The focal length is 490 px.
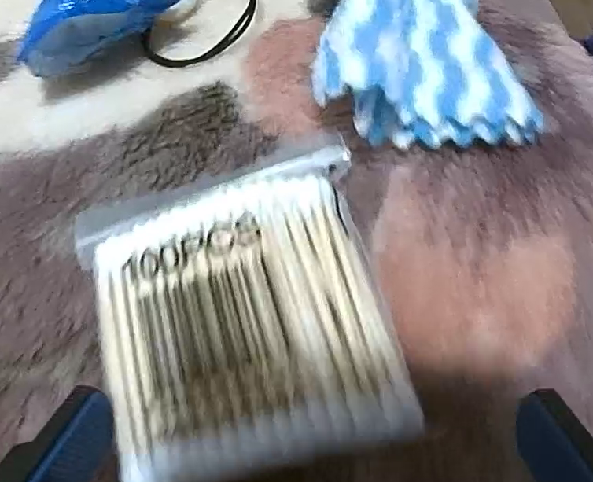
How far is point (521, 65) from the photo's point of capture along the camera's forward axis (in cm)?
16.5

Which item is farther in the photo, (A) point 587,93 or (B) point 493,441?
(A) point 587,93

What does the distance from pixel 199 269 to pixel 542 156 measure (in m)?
0.12

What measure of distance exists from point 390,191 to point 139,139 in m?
0.09

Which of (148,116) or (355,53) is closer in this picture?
(355,53)

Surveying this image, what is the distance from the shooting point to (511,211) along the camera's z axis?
0.458 ft

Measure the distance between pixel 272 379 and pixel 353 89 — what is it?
0.250ft

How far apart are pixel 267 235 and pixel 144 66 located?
103 mm

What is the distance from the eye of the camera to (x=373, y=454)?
0.11m

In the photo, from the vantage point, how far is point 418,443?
4.36 inches

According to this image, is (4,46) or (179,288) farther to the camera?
(4,46)

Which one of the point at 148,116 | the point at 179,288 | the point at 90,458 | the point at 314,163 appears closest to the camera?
the point at 90,458

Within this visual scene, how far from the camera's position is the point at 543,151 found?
14.9 centimetres

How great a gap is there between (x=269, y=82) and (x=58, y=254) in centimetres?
9.3

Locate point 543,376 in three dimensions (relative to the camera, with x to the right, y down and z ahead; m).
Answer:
(0.067, 0.036, 0.116)

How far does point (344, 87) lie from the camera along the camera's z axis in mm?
126

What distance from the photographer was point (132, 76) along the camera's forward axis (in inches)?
6.89

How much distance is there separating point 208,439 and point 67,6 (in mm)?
149

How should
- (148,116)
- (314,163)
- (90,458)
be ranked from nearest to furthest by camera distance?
(90,458) → (314,163) → (148,116)

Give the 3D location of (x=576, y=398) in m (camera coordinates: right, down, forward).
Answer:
(0.077, 0.043, 0.112)

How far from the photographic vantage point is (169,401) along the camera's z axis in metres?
0.11

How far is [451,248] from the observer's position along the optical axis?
0.447 feet

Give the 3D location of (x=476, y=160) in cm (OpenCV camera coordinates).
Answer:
(5.7, -2.6, 14.7)
